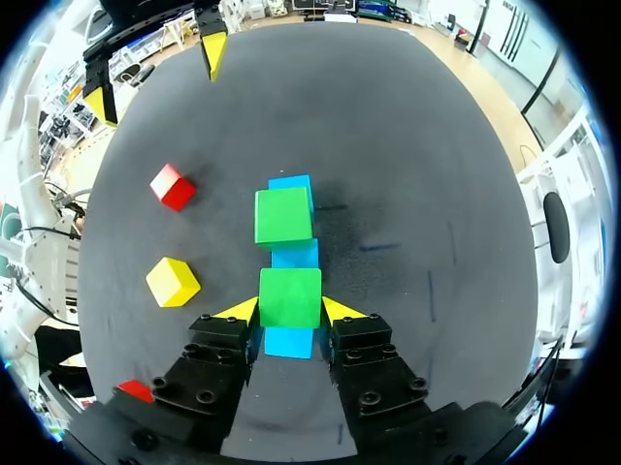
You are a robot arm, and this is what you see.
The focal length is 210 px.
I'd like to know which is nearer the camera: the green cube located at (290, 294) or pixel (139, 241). green cube located at (290, 294)
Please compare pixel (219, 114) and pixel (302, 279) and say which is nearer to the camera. pixel (302, 279)
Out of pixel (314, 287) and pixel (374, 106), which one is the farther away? pixel (374, 106)
